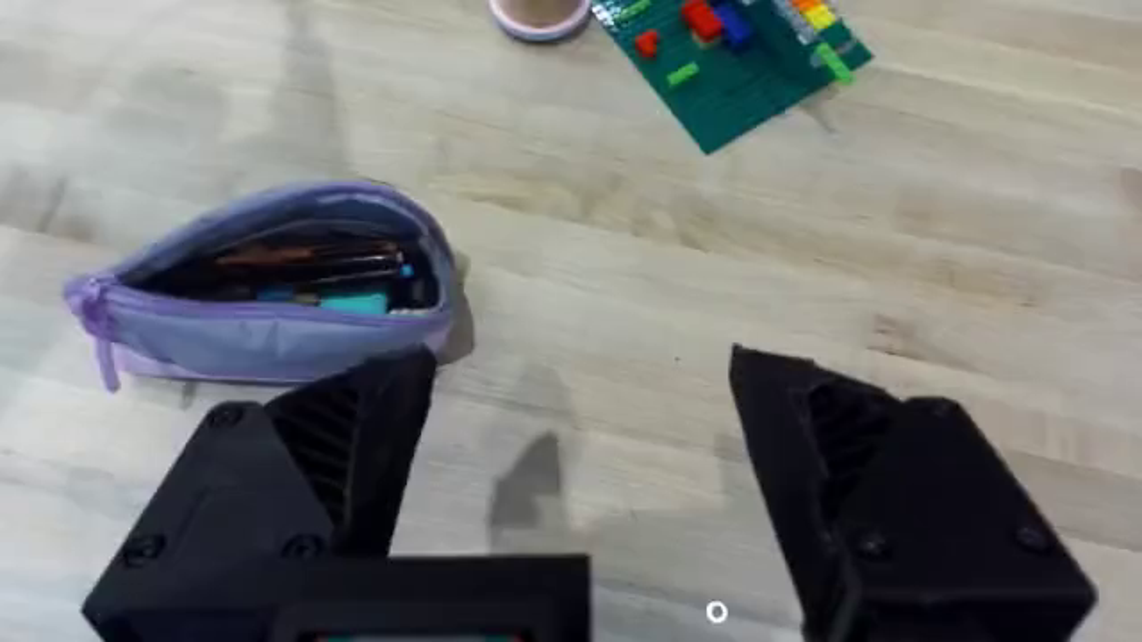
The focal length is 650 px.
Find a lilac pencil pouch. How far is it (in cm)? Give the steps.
Position in the image: (268, 341)
Edges: (241, 201), (283, 382)
Size in pixels = √((283 − 241)² + (382 − 201)²) = 186 px
Real size ≈ 10.4 cm
Depth = focal length × real size / size in pixels = 650 × 10.4 / 186 = 36.3 cm
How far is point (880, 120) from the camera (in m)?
0.488
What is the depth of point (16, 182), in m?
0.457
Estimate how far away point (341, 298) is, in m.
0.404
